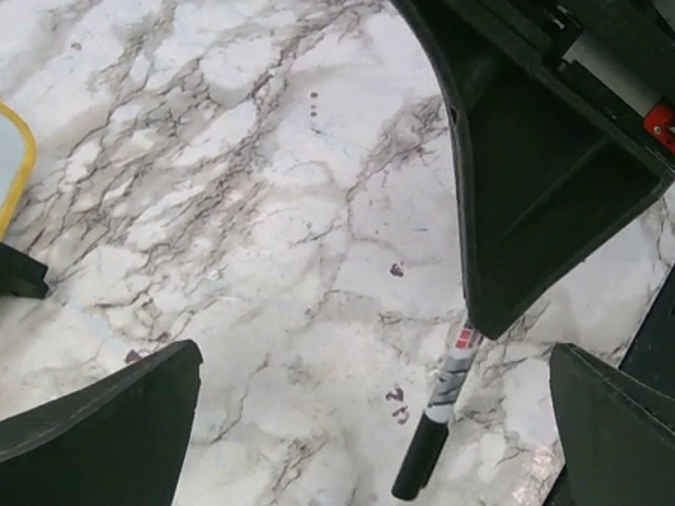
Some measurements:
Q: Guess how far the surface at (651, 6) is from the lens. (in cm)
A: That's 15 cm.
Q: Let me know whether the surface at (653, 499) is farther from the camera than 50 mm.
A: yes
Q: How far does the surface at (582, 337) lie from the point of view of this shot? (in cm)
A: The surface at (582, 337) sits about 34 cm away.
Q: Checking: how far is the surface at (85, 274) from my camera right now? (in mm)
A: Approximately 335 mm.
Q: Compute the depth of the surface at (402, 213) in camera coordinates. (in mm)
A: Around 382 mm.
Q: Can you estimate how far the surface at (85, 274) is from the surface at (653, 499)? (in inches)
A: About 12 in apart.
